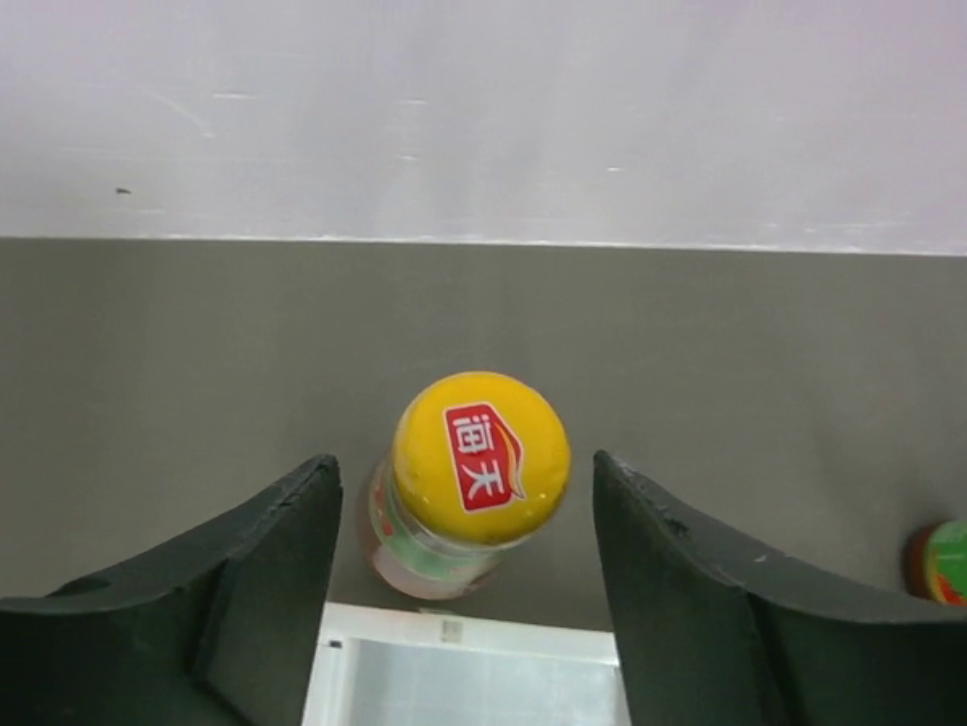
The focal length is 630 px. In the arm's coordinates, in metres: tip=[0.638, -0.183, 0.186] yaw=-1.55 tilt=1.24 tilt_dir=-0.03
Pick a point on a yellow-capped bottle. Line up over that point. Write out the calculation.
Yellow-capped bottle: pixel (471, 479)
Going straight down, the gripper lands at: (463, 469)
Gap right in the image: about -0.003 m
Gap up in the image: about -0.011 m
Image right, in the arm's axes = (cos(yaw), sin(yaw)) = (cos(-1.55), sin(-1.55)) = (0.021, -1.000)
Image up, in the arm's axes = (-sin(yaw), cos(yaw)) = (1.000, 0.021)
Move = gap right * image right + gap up * image up = -0.003 * (0.021, -1.000) + (-0.011) * (1.000, 0.021) = (-0.011, 0.003) m
Goal = tip + move = (0.638, -0.183) + (-0.011, 0.003) = (0.627, -0.180) m
Length of the move = sqrt((-0.011)^2 + 0.003^2) = 0.011 m
Lined up before moving (within 0.02 m)? 0.011 < 0.02, so yes
